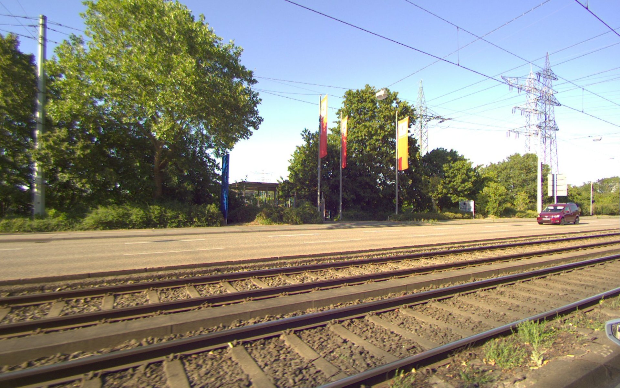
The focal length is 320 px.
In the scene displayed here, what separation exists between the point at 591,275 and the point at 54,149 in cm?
2380

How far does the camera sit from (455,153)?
1643 inches

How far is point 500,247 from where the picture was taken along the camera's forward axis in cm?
1192

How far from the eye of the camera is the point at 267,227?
19.6 m

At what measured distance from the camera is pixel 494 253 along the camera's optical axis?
34.6ft

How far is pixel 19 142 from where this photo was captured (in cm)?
1986

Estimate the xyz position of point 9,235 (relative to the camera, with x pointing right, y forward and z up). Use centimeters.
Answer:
(-1373, 1442, -170)

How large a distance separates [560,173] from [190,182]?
49222 millimetres

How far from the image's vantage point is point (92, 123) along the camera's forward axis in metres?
19.6

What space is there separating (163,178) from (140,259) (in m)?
14.2

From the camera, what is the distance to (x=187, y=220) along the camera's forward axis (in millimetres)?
19878

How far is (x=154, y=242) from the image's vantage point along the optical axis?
12725mm

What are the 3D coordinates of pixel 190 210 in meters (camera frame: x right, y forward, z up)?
(-7.84, 20.36, -0.87)

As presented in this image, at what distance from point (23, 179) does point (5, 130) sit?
4.11 metres

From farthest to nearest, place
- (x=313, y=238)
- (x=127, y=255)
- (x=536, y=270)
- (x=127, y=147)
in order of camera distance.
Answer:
(x=127, y=147), (x=313, y=238), (x=127, y=255), (x=536, y=270)

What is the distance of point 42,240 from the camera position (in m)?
13.6

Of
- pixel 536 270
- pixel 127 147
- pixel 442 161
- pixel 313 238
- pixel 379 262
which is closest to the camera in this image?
pixel 536 270

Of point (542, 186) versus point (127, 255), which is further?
point (542, 186)

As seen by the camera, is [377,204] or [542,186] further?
[542,186]

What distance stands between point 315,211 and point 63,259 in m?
18.0

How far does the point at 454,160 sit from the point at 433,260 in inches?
1363

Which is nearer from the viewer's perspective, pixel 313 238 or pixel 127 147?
pixel 313 238

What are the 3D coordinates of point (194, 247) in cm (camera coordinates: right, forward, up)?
(-420, 1136, -174)
